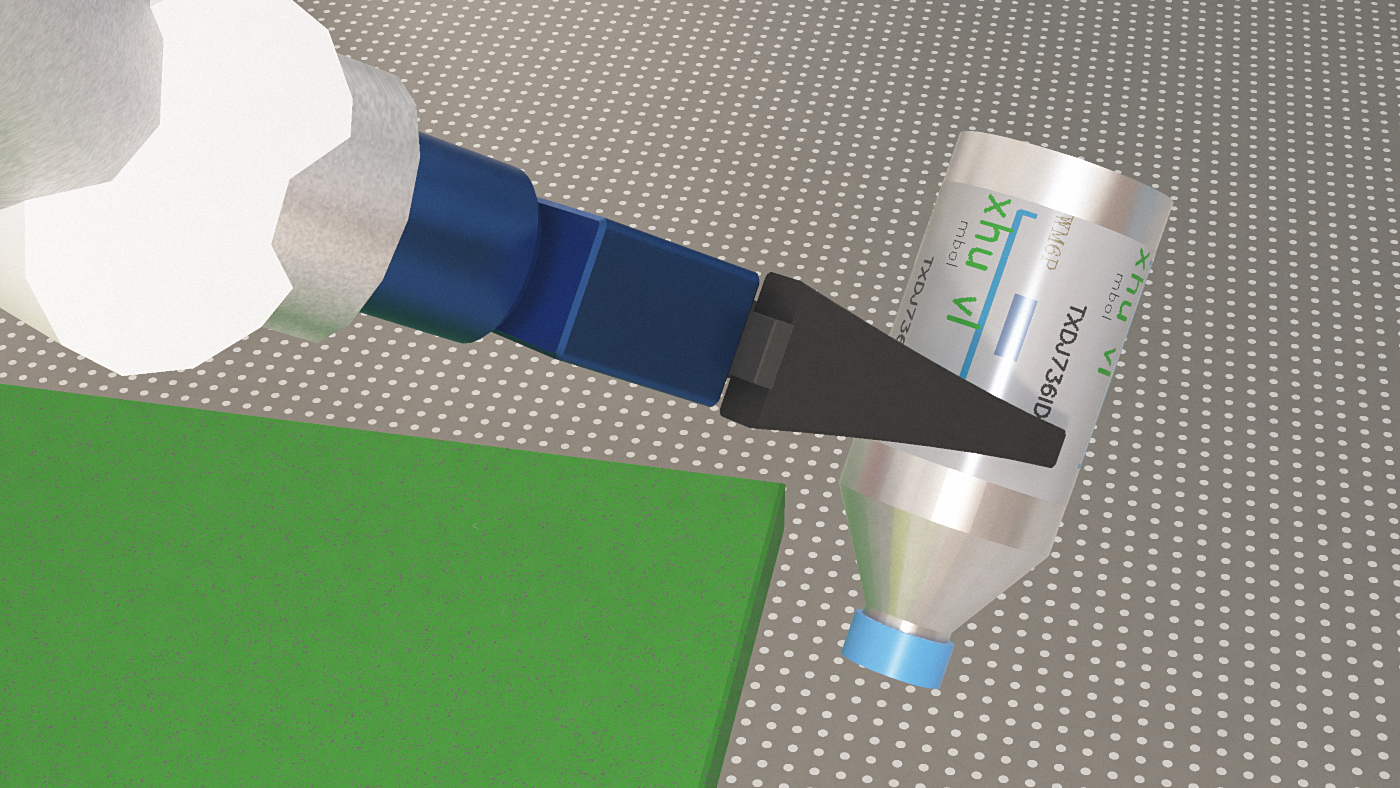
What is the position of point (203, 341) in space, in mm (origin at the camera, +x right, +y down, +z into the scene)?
(-105, -11, 463)

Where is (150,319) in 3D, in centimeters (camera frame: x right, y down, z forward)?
(-11.2, -1.5, 44.9)

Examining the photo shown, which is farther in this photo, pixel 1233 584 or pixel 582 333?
pixel 1233 584

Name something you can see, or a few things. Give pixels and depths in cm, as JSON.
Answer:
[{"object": "bottle", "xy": [1023, 335], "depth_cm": 59.6}]

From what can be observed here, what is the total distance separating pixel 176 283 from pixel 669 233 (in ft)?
6.810

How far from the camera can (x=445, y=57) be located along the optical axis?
2.846 meters

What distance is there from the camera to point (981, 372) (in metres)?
0.597

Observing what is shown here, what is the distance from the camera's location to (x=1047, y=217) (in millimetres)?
595

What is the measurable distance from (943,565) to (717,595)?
0.289 metres

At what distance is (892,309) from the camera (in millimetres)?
2399

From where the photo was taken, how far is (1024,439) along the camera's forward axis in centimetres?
58.7

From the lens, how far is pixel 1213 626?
6.574 ft

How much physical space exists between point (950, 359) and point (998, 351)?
0.044ft

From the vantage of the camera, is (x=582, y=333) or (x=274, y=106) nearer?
(x=274, y=106)

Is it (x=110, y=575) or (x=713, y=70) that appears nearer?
(x=110, y=575)

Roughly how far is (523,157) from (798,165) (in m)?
0.332

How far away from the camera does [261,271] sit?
0.469 meters

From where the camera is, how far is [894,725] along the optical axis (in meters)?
1.908
